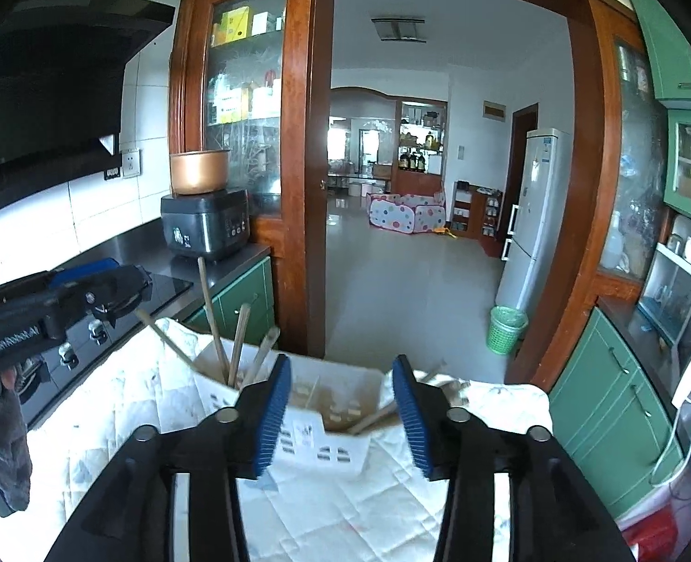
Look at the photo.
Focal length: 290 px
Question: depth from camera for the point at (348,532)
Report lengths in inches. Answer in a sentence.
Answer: From the look of it, the point at (348,532) is 8.7 inches from the camera.

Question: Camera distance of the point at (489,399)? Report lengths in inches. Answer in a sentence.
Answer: The camera sees the point at (489,399) at a depth of 15.1 inches.

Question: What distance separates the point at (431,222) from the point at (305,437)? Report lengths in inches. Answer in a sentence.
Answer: In the real scene, the point at (431,222) and the point at (305,437) are separated by 156.4 inches, point to point.

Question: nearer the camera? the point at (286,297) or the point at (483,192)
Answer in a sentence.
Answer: In this photo, of the point at (286,297) and the point at (483,192), the one closer to the camera is the point at (286,297).

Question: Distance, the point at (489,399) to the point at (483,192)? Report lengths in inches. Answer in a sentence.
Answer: The point at (489,399) and the point at (483,192) are 157.3 inches apart.

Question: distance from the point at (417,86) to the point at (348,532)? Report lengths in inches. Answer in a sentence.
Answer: Going straight from the point at (417,86) to the point at (348,532) covers 193.8 inches.

